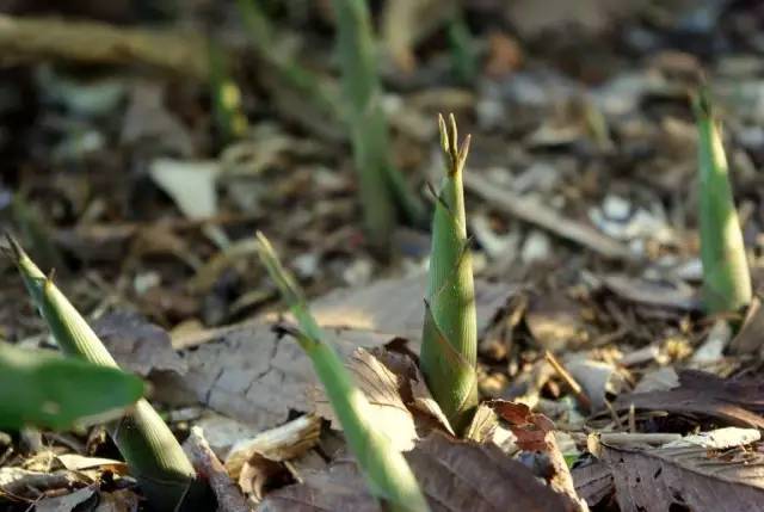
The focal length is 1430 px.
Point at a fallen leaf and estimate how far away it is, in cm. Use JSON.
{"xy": [283, 366], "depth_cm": 49.0}
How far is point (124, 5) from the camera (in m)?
0.771
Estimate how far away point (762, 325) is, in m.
0.501
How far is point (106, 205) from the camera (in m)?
0.652
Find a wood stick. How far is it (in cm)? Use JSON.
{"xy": [546, 219], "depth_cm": 62.7}
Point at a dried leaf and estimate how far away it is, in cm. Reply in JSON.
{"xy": [258, 372], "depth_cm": 49.0}
